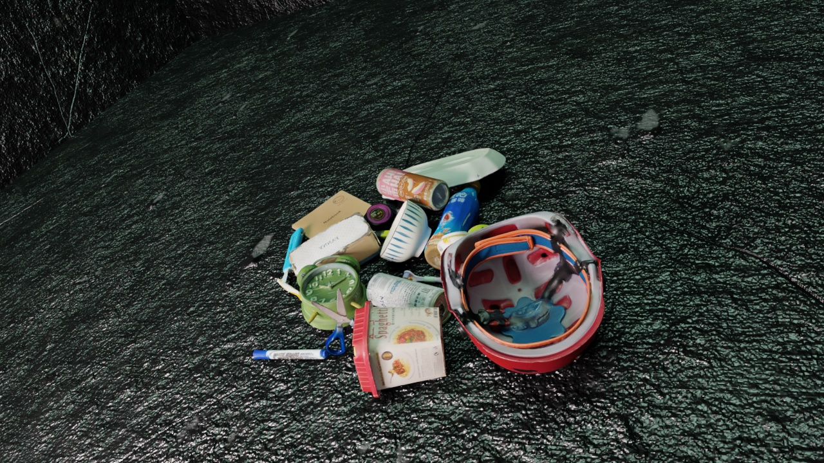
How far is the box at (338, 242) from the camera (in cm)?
113.3
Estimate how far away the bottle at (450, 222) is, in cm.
108.8
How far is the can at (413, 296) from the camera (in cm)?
97.0
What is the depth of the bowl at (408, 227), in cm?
108.4
